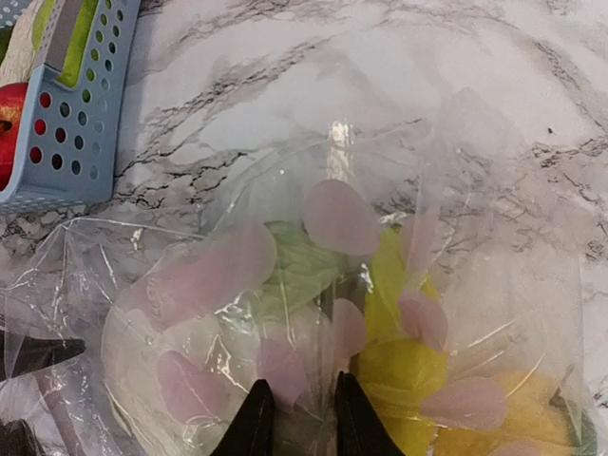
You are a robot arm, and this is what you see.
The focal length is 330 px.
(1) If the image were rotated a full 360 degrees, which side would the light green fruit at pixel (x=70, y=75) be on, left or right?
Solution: left
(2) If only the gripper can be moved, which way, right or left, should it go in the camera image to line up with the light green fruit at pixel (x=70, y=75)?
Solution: left
